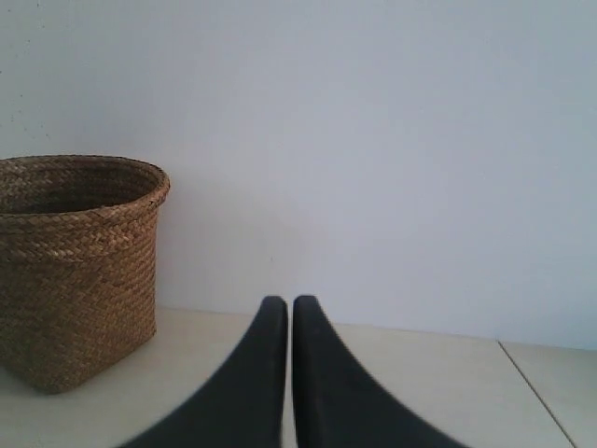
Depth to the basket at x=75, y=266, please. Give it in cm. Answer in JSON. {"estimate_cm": 49}
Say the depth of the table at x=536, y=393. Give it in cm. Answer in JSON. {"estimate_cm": 64}
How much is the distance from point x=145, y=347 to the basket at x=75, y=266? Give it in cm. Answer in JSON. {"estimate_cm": 21}
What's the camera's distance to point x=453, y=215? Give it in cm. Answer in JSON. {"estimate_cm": 68}
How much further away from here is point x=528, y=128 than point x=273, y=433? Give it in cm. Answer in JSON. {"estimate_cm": 56}
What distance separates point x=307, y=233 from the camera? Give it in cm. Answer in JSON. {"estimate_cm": 70}
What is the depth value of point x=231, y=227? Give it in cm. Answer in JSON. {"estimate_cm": 70}
